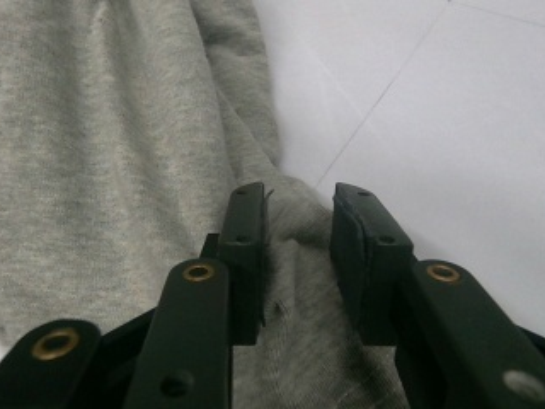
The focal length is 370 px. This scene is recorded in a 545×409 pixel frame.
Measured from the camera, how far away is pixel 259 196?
9.7 centimetres

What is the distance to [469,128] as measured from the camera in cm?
14.6

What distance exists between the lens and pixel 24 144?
5.10 inches

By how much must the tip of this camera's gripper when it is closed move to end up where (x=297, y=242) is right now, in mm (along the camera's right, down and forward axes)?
(0, 6, 4)

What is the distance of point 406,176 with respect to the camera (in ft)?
0.461

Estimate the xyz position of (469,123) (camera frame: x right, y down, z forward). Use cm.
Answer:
(7.8, -3.2, 14.7)

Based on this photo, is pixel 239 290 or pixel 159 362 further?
pixel 239 290

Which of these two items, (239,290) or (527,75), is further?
(527,75)

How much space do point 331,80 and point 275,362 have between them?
12.3 centimetres

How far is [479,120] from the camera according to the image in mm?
147

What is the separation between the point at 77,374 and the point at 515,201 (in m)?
0.140

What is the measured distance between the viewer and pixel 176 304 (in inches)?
2.45

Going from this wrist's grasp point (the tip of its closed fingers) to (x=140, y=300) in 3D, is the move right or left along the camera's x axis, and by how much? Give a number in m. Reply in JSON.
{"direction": "left", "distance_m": 0.050}

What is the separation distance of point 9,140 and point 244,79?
0.096 m

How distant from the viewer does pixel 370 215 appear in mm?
86

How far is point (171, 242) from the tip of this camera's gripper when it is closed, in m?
0.040

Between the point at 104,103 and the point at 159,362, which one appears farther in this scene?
the point at 104,103

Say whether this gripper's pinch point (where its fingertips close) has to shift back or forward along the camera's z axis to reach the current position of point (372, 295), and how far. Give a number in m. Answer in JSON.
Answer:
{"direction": "back", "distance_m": 0.035}

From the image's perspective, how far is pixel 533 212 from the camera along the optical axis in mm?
128

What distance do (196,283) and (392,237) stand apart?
0.132ft

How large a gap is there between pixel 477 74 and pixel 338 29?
0.220 ft

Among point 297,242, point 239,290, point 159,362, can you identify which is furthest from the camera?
point 297,242

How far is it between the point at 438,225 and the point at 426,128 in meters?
0.042

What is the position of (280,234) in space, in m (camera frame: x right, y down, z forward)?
(0.002, 0.009, 0.118)

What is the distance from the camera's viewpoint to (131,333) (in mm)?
66

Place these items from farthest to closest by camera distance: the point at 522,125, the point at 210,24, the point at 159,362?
the point at 210,24 → the point at 522,125 → the point at 159,362

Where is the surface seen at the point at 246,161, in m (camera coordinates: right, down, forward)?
(-0.010, -0.016, 0.138)
